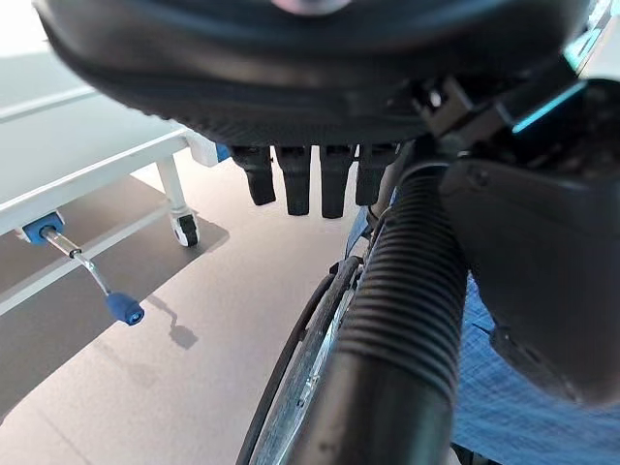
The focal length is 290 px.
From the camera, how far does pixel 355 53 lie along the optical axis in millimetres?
47

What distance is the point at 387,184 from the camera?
0.381 feet

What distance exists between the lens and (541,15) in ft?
0.156

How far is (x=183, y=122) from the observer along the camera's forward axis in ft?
0.223

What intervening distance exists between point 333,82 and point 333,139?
2.5 centimetres

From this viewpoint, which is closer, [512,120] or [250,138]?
[512,120]

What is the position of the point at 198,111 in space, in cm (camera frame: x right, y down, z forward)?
(-2.6, -2.7, 6.1)

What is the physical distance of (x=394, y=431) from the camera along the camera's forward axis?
4.4 centimetres

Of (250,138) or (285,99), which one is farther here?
(250,138)

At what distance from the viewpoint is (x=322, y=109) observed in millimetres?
58

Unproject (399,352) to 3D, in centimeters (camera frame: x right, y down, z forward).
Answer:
(1.2, 1.7, 4.6)

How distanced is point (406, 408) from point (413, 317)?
0.014m

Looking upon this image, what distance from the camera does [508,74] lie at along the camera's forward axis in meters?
0.051

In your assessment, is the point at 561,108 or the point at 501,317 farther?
the point at 501,317

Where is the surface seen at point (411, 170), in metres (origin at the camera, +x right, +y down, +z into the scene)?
(0.025, -0.021, 0.083)

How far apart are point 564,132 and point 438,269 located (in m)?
0.030

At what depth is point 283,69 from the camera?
0.049m

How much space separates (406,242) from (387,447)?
0.117 feet

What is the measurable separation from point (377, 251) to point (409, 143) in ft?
0.155

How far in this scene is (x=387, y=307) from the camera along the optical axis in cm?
4.9
